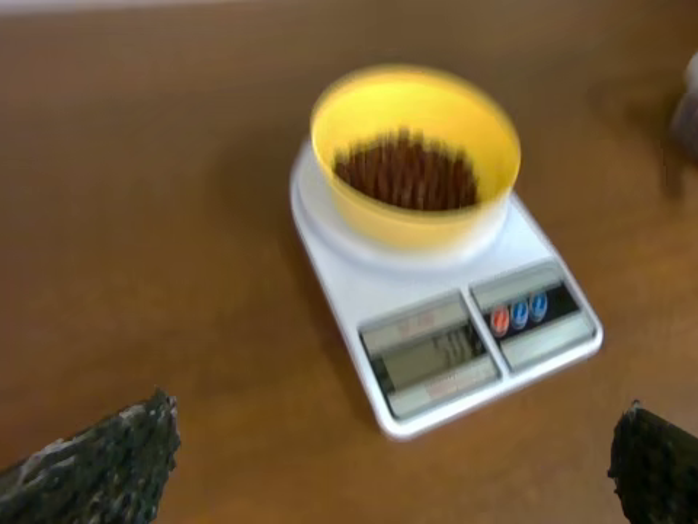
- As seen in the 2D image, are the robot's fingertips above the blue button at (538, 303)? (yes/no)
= No
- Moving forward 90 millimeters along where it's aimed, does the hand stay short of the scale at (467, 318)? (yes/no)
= Yes
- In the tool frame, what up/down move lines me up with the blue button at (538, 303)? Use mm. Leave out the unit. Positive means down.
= 81
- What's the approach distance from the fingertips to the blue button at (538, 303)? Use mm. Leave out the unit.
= 184
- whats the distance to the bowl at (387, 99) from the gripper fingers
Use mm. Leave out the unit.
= 254
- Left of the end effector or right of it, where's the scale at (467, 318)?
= right
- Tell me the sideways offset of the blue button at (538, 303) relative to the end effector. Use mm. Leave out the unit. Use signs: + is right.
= 86
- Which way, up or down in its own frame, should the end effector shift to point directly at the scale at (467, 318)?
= down
